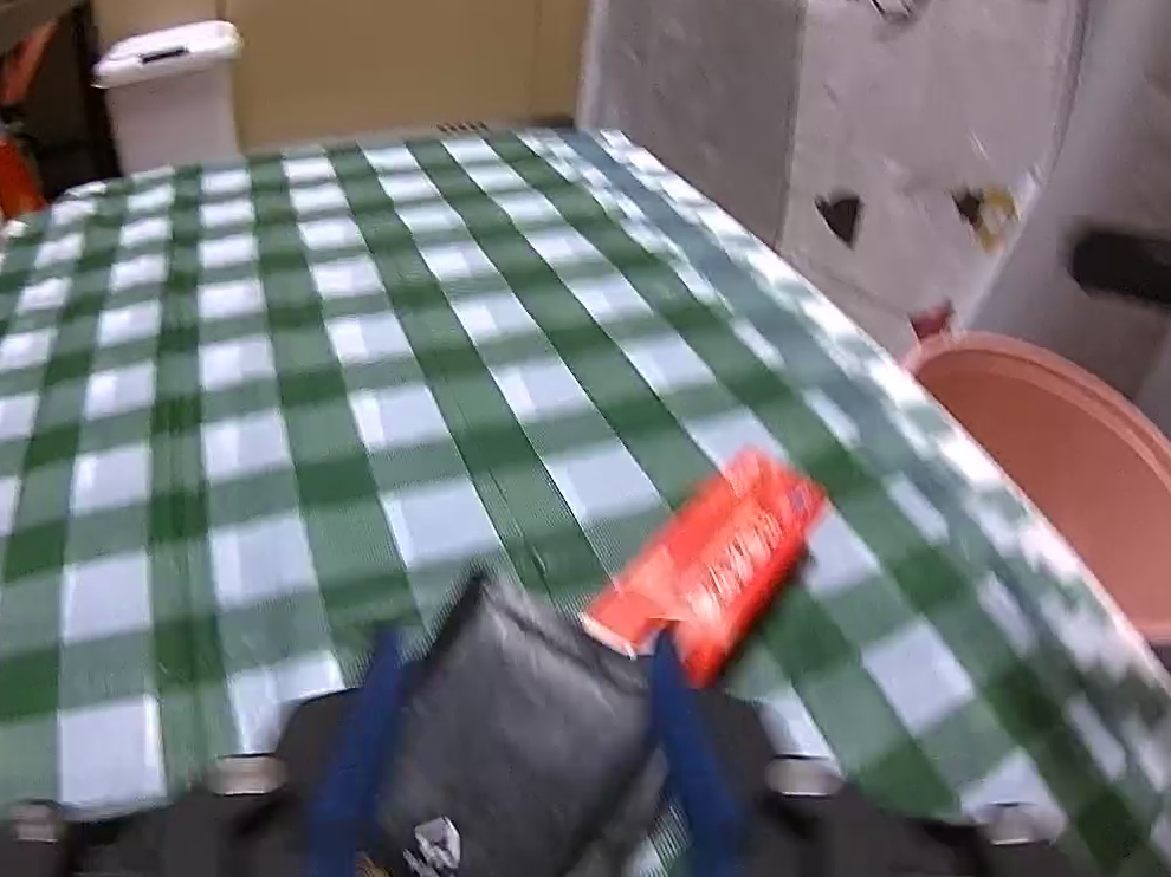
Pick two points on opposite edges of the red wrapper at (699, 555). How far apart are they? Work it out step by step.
True span ≈ 3.8 cm
Opposite edges: (662, 528), (768, 606)
Apparent span = √((768 − 662)² + (606 − 528)²) = 132 px
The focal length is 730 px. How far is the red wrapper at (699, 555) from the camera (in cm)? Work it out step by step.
Distance = focal length × true span ÷ apparent span = 730 × 3.8 ÷ 132 = 21.0 cm
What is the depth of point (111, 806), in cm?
15.4
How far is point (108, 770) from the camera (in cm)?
16.2
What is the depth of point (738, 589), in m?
0.195
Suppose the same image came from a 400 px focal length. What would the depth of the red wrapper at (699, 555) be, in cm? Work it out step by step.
Distance = focal length × true span ÷ apparent span = 400 × 3.8 ÷ 132 = 11.5 cm
